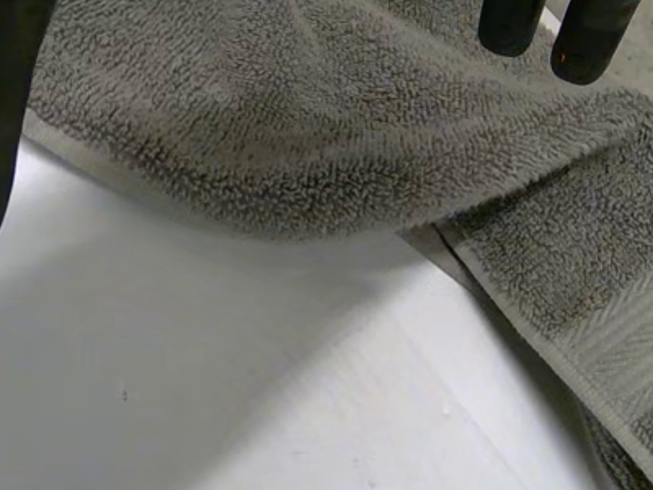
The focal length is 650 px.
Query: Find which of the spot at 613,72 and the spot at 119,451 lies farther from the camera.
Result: the spot at 613,72
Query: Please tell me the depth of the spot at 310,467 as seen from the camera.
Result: 6.8 inches
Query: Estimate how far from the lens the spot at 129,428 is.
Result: 6.0 inches
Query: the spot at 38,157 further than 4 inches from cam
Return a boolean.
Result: true
